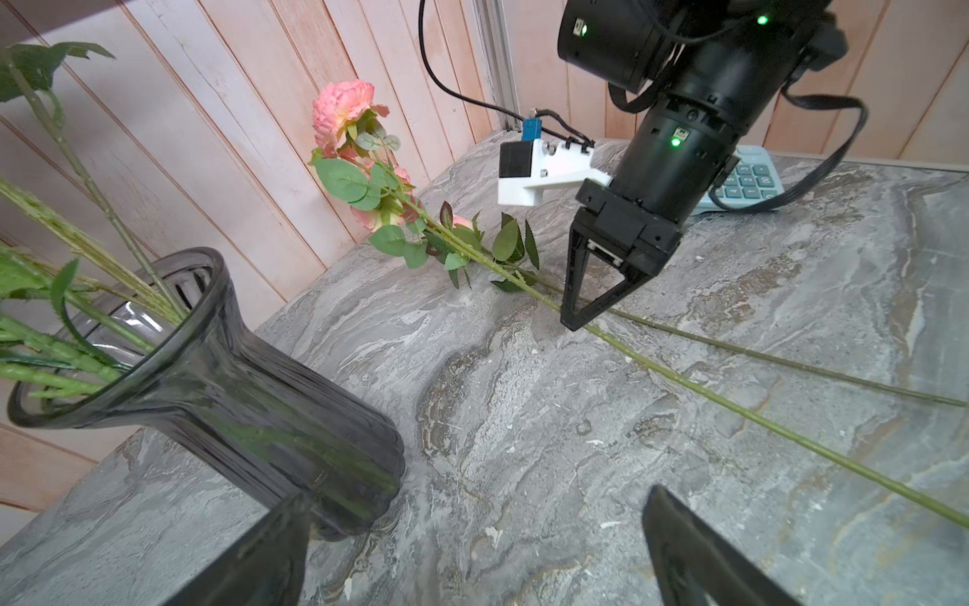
Q: How far do I need to slide sideways to line up with the vase?
A. 114 mm left
B. 114 mm right
A: A
Q: Work out how far the vase is from the camera's viewpoint.
A. 199 mm
B. 67 mm
C. 116 mm
A: A
